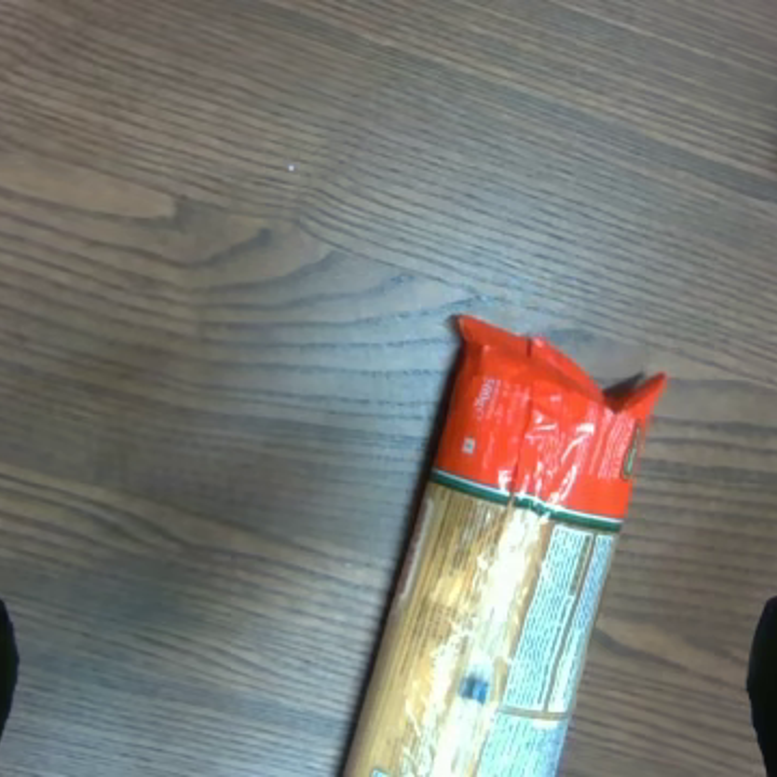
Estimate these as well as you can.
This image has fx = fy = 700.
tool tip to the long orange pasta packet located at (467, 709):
204 millimeters
